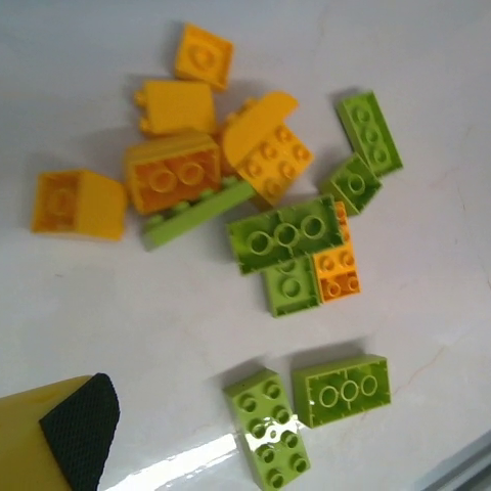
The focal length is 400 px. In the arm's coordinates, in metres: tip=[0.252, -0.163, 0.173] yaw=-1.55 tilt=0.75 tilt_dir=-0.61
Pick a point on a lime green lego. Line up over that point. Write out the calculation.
Lime green lego: at (273, 445)
Spot straight below the gripper: (172, 339)
Gap right in the image ≈ 0.056 m
Gap up in the image ≈ -0.063 m
Image right, in the arm's axes = (cos(yaw), sin(yaw)) = (cos(-1.55), sin(-1.55)) = (0.021, -1.000)
Image up, in the arm's axes = (-sin(yaw), cos(yaw)) = (1.000, 0.021)
Move = gap right × image right + gap up × image up = 0.056 × (0.021, -1.000) + (-0.063) × (1.000, 0.021) = (-0.062, -0.057) m
Goal = tip + move = (0.252, -0.163) + (-0.062, -0.057) = (0.190, -0.220) m
Length of the move = √((-0.062)² + (-0.057)²) = 0.084 m
Lined up before moving (within 0.02 m)? 0.084 ≥ 0.02, so no
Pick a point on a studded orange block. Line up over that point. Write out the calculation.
Studded orange block: at (171, 169)
Spot straight below the gripper: (172, 339)
Gap right in the image ≈ -0.008 m
Gap up in the image ≈ 0.093 m
Image right, in the arm's axes = (cos(yaw), sin(yaw)) = (cos(-1.55), sin(-1.55)) = (0.021, -1.000)
Image up, in the arm's axes = (-sin(yaw), cos(yaw)) = (1.000, 0.021)
Move = gap right × image right + gap up × image up = -0.008 × (0.021, -1.000) + 0.093 × (1.000, 0.021) = (0.093, 0.010) m
Goal = tip + move = (0.252, -0.163) + (0.093, 0.010) = (0.345, -0.153) m
Length of the move = √(0.093² + 0.010²) = 0.094 m
Lined up before moving (within 0.02 m)? 0.094 ≥ 0.02, so no
